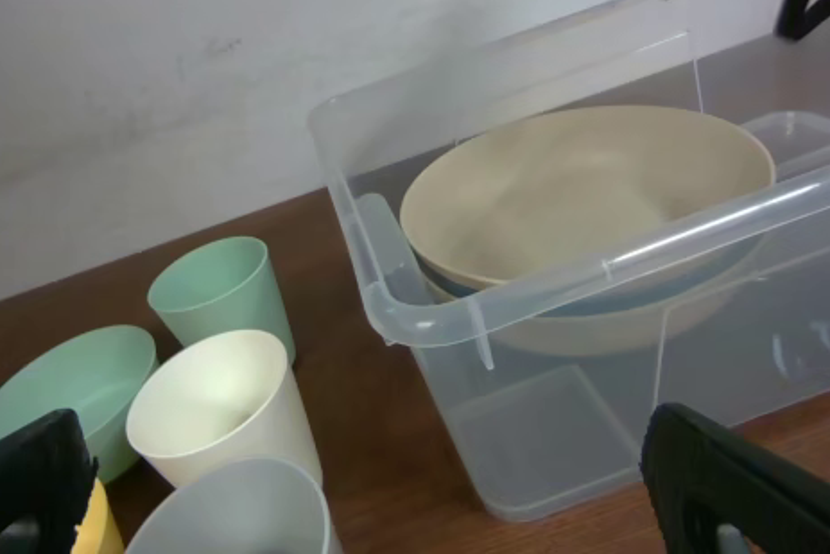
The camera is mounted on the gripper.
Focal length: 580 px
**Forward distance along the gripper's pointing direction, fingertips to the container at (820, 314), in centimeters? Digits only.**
12.4

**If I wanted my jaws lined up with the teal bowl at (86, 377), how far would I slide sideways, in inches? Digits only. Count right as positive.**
-8.1

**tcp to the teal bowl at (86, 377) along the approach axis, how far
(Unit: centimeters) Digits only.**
25.5

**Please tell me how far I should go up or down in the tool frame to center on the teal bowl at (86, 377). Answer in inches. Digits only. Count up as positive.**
-8.0

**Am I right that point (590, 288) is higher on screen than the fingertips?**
yes

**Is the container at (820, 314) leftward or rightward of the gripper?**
right

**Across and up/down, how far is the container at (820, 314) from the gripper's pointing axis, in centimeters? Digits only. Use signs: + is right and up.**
18.1, -6.0

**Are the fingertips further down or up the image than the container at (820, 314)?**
down

